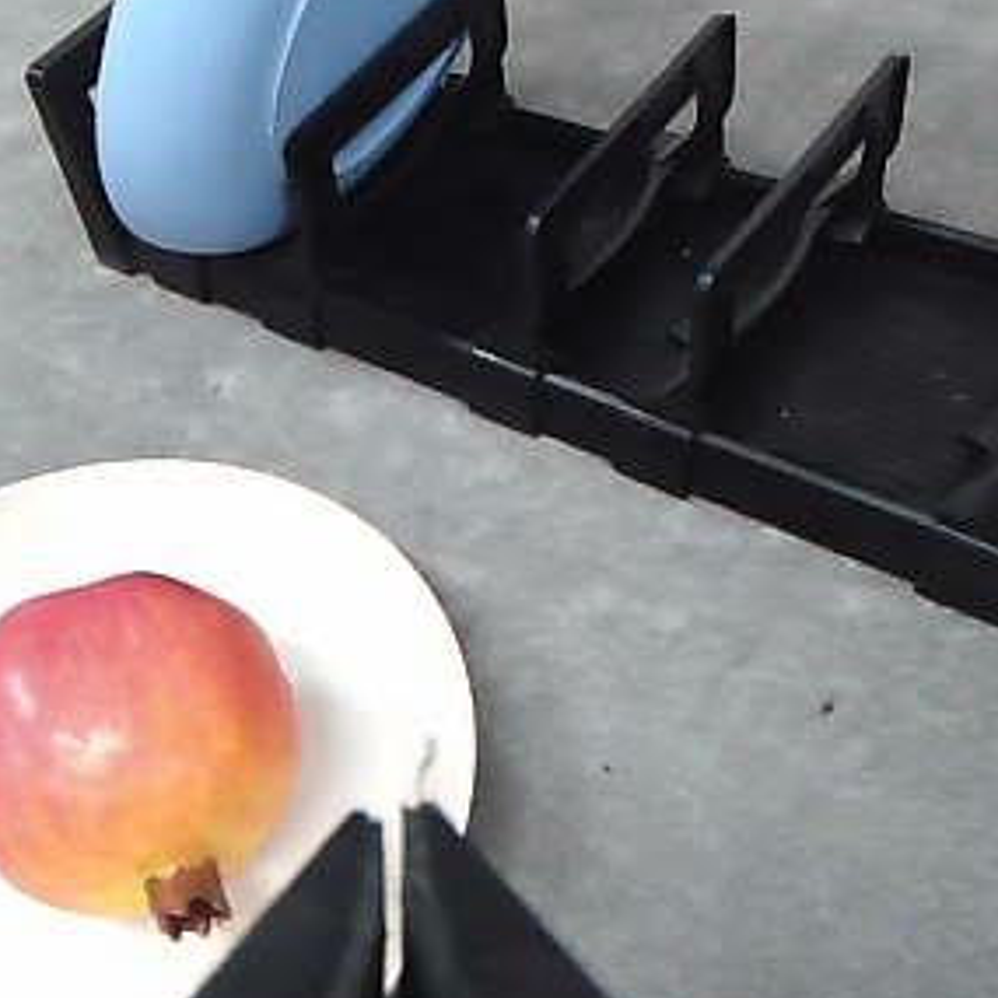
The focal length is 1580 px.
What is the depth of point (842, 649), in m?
0.40
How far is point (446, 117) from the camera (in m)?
0.53
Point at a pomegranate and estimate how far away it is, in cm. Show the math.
Location: (120, 705)
Edge pixels: (68, 908), (176, 583)
Span in the image = √((176 − 68)² + (908 − 583)²) = 342 px
Real span ≈ 7.6 cm
Distance from the camera = focal length × real span ÷ span in the image = 1580 × 7.6 ÷ 342 = 35.1 cm
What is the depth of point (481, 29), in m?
0.51
